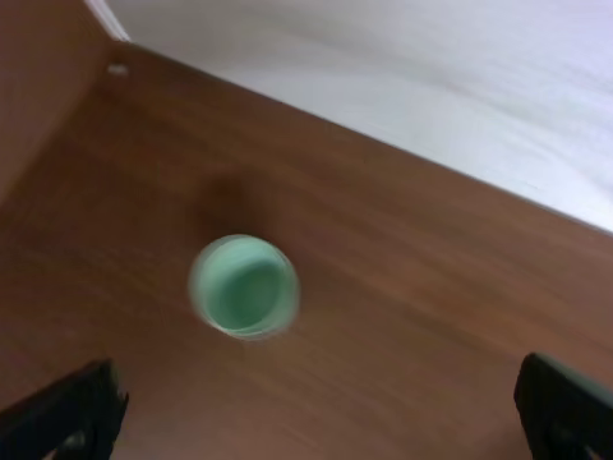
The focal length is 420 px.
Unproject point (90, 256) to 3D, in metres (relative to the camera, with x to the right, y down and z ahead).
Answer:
(-0.232, 0.028, 0.454)

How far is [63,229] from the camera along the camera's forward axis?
1.538 ft

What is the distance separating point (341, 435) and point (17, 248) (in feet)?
1.308

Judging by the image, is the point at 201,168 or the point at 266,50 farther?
the point at 201,168

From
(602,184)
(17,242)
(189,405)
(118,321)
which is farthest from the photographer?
(17,242)

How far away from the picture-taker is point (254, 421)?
1.237 feet

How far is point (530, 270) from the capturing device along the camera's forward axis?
0.390 metres

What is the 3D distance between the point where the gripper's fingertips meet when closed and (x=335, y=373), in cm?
30.3

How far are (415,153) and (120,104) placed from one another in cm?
35.9

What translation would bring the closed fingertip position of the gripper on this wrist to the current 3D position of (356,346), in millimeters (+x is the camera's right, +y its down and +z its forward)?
(44, 76, 292)

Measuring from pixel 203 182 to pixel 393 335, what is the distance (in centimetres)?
26.0

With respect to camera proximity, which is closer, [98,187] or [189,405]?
[189,405]

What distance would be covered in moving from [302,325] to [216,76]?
317 mm

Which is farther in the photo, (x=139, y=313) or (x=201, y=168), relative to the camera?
(x=201, y=168)

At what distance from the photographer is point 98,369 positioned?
0.088 m

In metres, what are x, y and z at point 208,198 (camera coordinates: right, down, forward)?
(-0.106, -0.034, 0.458)

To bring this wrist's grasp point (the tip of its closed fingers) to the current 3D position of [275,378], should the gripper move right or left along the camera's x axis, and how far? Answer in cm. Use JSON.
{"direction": "left", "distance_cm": 3.2}

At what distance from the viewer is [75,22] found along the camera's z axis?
0.487 meters

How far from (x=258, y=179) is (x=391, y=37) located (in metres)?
0.207

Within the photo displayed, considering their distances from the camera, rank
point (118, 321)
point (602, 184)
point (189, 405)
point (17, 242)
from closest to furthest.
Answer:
point (602, 184), point (189, 405), point (118, 321), point (17, 242)

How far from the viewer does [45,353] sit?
1.392 feet

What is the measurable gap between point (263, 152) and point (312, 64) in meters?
0.115

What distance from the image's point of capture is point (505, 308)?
38.2 centimetres

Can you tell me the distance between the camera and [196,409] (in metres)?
0.387

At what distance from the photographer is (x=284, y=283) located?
0.413 meters

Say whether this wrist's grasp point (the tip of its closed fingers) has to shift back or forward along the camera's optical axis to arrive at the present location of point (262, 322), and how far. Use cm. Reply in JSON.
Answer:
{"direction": "forward", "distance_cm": 28.6}

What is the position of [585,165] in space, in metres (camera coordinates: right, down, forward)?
(0.232, -0.054, 0.332)
